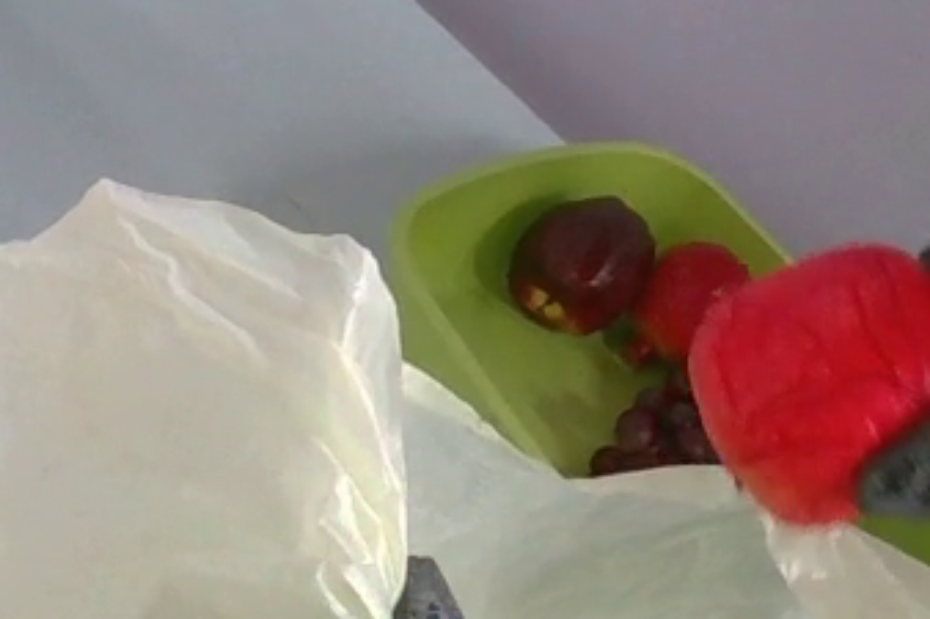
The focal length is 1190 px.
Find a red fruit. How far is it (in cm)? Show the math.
Position in the image: (837, 350)
Endpoints: (731, 470), (921, 264)
Span in the image = √((921 − 731)² + (470 − 264)²) = 280 px
Actual span ≈ 6.6 cm
Depth = focal length × actual span / span in the image = 1190 × 6.6 / 280 = 28.1 cm
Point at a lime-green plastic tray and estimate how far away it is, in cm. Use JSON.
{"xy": [546, 383], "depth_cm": 68.7}
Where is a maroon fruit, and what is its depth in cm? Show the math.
Position in the image: (587, 246)
Endpoints: (531, 315), (634, 212)
Span in the image = √((634 − 531)² + (315 − 212)²) = 146 px
Actual span ≈ 8.5 cm
Depth = focal length × actual span / span in the image = 1190 × 8.5 / 146 = 69.3 cm
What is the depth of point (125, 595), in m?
0.132
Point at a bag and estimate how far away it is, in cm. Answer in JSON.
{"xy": [92, 474], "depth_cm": 14.1}
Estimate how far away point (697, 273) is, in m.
0.695
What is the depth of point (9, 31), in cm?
68.1
